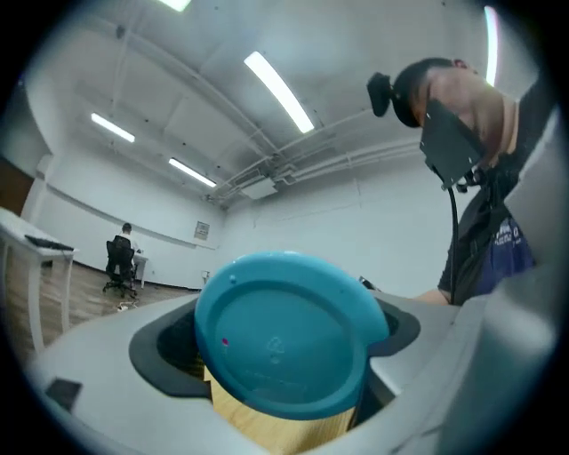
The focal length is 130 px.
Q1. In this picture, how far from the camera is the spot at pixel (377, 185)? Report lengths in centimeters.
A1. Somewhere near 231.8 centimeters.

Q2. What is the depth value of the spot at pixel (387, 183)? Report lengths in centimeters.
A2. 220.5 centimeters.

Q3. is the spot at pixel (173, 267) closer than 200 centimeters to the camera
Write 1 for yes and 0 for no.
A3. 0

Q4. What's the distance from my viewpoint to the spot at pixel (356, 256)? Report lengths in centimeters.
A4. The depth is 214.9 centimeters.

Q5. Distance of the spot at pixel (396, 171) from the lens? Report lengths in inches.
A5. Roughly 84.2 inches.

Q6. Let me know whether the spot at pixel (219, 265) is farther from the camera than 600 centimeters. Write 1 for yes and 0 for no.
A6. 0

